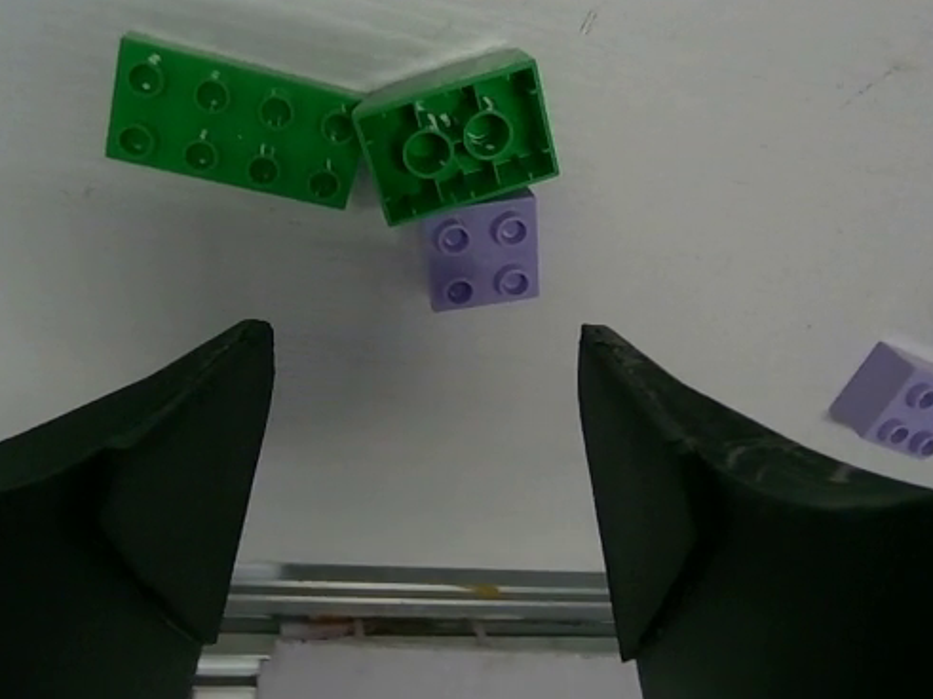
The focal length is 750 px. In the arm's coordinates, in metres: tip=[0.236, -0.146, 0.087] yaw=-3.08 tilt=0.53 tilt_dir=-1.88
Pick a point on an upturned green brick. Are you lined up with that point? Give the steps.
Upturned green brick: pixel (462, 143)
Going straight down, the gripper lands at: (380, 217)
Gap right in the image: about 0.021 m
Gap up in the image: about 0.026 m
Image right, in the arm's axes = (cos(yaw), sin(yaw)) = (cos(-3.08), sin(-3.08)) = (-0.998, -0.062)
Image up, in the arm's axes = (-sin(yaw), cos(yaw)) = (0.062, -0.998)
Move = gap right * image right + gap up * image up = 0.021 * (-0.998, -0.062) + 0.026 * (0.062, -0.998) = (-0.019, -0.027) m
New position = tip + move = (0.236, -0.146) + (-0.019, -0.027) = (0.217, -0.173) m
Distance to move = sqrt((-0.019)^2 + (-0.027)^2) = 0.033 m
Lined up (within 0.02 m)? 0.033 >= 0.02, so no
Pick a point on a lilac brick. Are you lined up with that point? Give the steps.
Lilac brick: pixel (483, 259)
Going straight down, the gripper lands at: (380, 217)
Gap right in the image: about 0.027 m
Gap up in the image: about -0.008 m
Image right, in the arm's axes = (cos(yaw), sin(yaw)) = (cos(-3.08), sin(-3.08)) = (-0.998, -0.062)
Image up, in the arm's axes = (-sin(yaw), cos(yaw)) = (0.062, -0.998)
Move = gap right * image right + gap up * image up = 0.027 * (-0.998, -0.062) + (-0.008) * (0.062, -0.998) = (-0.027, 0.006) m
New position = tip + move = (0.236, -0.146) + (-0.027, 0.006) = (0.209, -0.140) m
Distance to move = sqrt((-0.027)^2 + 0.006^2) = 0.028 m
Lined up (within 0.02 m)? 0.028 >= 0.02, so no
